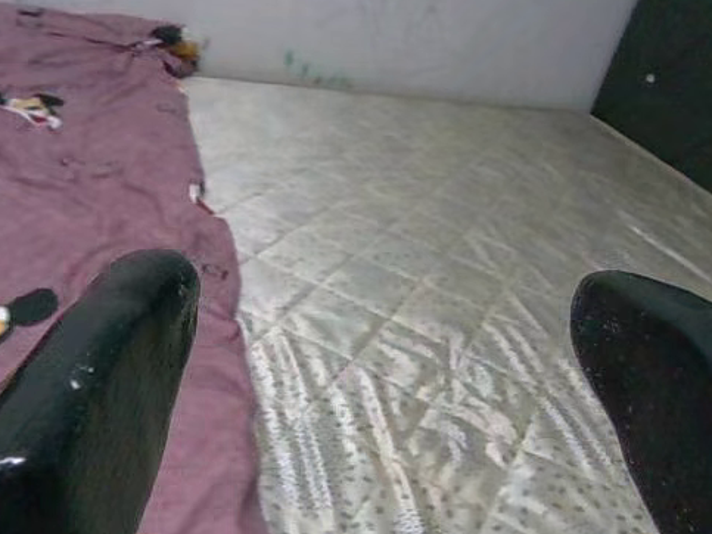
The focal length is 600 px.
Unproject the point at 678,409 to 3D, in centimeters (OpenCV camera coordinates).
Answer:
(4.0, 1.7, 7.4)

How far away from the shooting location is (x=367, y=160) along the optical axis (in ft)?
3.464

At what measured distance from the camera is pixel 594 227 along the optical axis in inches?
40.60

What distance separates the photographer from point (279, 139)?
3.432 ft

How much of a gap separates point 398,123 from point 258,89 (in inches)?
11.84

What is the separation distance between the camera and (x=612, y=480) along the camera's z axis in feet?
1.883

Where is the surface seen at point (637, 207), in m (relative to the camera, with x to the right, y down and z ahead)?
(0.546, -0.116, 1.156)

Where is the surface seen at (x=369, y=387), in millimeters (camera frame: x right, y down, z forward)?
(13, 120, 605)

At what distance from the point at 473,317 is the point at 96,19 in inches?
35.09

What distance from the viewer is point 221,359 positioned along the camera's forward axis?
0.567 metres

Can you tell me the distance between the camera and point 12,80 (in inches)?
36.06

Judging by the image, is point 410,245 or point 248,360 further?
point 410,245

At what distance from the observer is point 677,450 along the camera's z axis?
2.94 inches

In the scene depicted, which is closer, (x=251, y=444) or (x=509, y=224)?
(x=251, y=444)

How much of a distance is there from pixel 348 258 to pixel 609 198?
0.640m

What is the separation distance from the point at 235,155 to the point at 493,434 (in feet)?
1.975

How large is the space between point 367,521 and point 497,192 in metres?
0.713

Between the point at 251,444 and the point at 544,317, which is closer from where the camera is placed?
the point at 251,444

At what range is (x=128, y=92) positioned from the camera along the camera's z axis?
1.001m

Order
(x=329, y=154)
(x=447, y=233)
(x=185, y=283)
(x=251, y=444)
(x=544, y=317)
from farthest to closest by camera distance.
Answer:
(x=329, y=154), (x=447, y=233), (x=544, y=317), (x=251, y=444), (x=185, y=283)

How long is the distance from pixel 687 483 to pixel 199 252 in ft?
2.173

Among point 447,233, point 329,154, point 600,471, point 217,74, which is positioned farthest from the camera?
point 217,74

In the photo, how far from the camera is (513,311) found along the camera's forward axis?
0.768 metres
